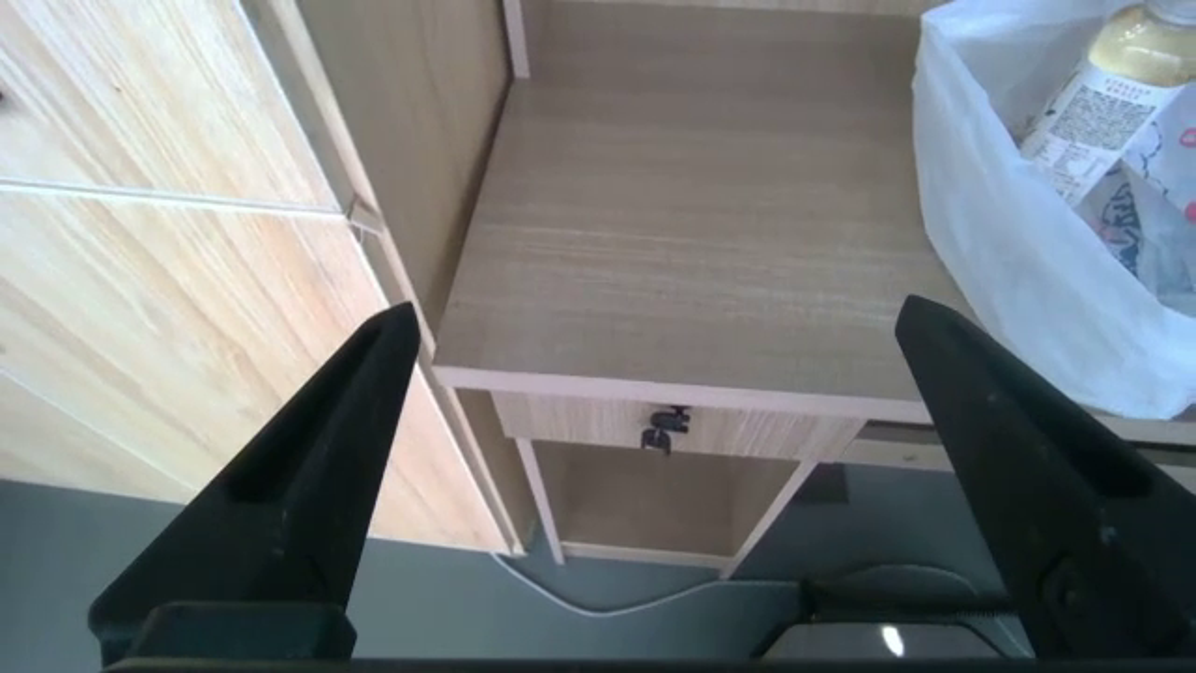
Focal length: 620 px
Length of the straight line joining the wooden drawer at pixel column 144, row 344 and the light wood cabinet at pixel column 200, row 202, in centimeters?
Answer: 23.5cm
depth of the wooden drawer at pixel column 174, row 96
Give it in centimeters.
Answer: 28.5cm
